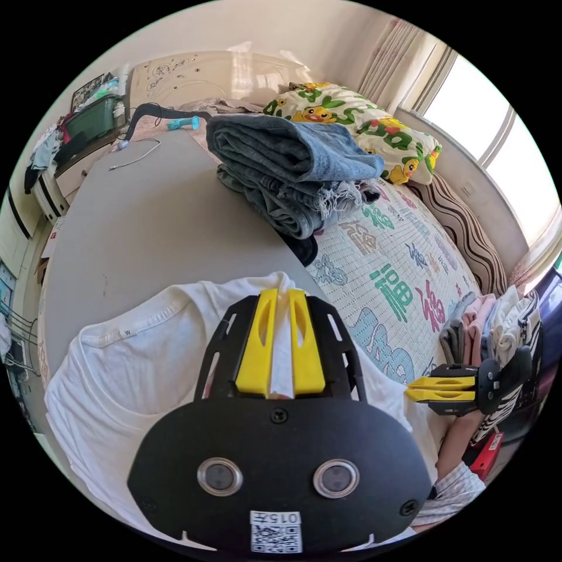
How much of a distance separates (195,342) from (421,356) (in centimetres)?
36.5

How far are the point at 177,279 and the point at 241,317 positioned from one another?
0.145 metres

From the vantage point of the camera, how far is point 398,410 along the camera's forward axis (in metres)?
0.163

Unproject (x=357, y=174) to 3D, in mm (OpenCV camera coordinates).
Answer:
(101, -151, 179)

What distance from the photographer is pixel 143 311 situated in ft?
0.473

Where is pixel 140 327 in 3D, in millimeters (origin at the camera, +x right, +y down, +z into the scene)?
(-154, 45, 136)

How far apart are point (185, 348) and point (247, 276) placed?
113 mm

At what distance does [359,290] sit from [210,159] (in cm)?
48.3

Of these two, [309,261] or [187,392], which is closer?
[187,392]

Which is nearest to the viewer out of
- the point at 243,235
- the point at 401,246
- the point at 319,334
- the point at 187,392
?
the point at 319,334

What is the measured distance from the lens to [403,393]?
0.581 feet

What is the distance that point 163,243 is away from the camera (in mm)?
203

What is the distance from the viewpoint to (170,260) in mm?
194

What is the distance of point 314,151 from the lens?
0.410ft

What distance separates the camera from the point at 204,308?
164mm

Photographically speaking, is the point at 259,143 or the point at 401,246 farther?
the point at 401,246

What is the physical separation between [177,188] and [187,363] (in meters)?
0.329

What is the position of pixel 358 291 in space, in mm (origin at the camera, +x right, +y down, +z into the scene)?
(124, 8, 252)

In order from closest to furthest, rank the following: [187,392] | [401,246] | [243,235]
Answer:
1. [187,392]
2. [243,235]
3. [401,246]

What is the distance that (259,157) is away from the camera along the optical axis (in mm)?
179

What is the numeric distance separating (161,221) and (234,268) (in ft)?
0.536

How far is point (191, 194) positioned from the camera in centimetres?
26.1

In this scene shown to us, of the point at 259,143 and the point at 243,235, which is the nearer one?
the point at 259,143
